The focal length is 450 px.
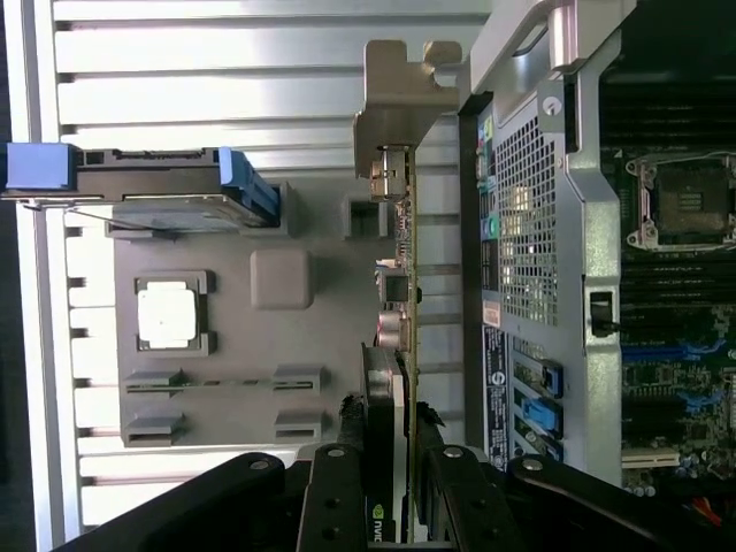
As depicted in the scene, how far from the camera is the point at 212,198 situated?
0.205m

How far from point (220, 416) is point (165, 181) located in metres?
0.216

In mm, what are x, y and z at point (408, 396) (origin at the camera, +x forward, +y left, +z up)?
(135, -12, -34)

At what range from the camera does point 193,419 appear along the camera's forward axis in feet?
1.157

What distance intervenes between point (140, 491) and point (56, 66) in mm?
345

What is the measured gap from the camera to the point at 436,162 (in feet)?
1.185

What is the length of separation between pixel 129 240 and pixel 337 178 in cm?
16.6

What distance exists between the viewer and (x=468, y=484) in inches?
3.57

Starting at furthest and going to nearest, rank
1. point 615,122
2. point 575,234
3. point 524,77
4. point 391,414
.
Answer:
point 615,122
point 524,77
point 575,234
point 391,414

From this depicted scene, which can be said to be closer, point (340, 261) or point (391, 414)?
point (391, 414)

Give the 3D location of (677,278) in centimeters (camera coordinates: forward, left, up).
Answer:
(34.9, -24.2, 0.2)

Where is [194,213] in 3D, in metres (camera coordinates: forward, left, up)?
(0.244, 0.093, 0.037)

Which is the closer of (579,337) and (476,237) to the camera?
(579,337)

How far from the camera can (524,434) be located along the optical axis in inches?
13.14

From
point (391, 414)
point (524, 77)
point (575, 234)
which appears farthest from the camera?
point (524, 77)

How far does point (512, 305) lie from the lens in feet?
0.936

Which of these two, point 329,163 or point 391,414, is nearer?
point 391,414

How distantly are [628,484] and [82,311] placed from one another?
17.80 inches

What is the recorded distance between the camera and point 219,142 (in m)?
0.356

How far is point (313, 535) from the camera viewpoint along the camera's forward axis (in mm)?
74

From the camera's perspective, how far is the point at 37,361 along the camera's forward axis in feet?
1.164

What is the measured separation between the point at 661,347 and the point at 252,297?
31.8 cm

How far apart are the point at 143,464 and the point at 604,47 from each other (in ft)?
1.365
